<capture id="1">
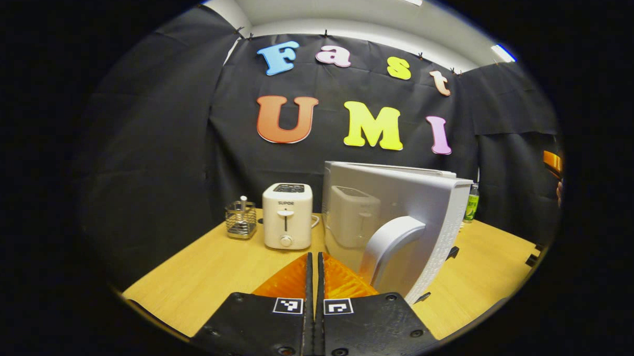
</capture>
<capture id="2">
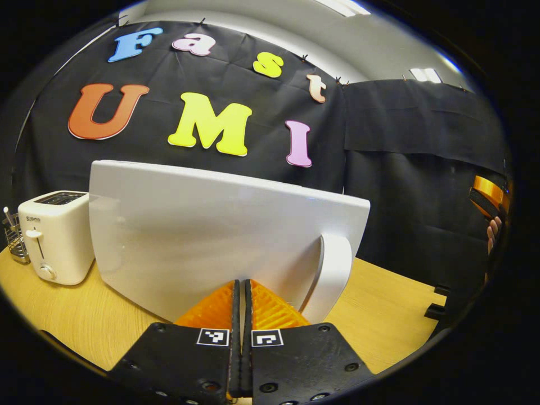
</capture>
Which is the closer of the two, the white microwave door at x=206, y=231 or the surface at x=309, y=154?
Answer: the white microwave door at x=206, y=231
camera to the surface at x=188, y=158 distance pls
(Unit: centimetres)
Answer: about 63.9 centimetres
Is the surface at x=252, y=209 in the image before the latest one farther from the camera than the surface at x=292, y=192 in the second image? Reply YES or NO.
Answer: YES
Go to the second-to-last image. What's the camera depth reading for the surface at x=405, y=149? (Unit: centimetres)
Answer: about 84.7 centimetres
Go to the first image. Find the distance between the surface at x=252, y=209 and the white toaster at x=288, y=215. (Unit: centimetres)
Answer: about 16.5 centimetres
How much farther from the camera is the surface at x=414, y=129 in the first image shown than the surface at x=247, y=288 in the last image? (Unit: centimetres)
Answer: 72.2 centimetres
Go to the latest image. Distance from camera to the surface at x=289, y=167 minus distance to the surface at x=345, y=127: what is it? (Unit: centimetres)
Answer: about -19.7 centimetres
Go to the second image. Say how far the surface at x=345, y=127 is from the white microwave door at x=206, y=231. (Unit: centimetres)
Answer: about 132.2 centimetres
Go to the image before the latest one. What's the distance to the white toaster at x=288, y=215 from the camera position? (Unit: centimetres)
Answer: about 37.1 centimetres
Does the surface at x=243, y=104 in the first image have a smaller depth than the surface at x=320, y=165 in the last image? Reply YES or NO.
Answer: YES
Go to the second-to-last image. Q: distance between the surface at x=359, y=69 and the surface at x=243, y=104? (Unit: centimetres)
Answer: about 73.6 centimetres
